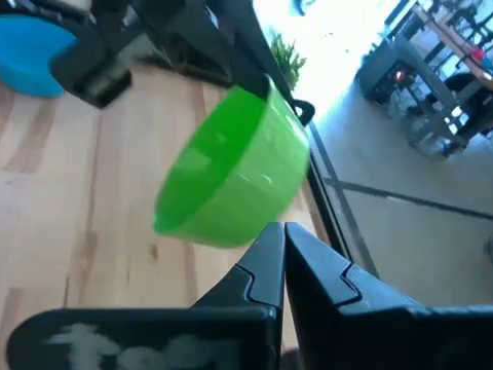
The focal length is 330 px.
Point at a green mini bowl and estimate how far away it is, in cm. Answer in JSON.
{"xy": [234, 179], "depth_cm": 16.2}
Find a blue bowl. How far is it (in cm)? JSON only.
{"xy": [22, 40], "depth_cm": 45.0}
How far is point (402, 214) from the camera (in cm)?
240.2
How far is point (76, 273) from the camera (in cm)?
32.5
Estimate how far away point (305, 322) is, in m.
0.08
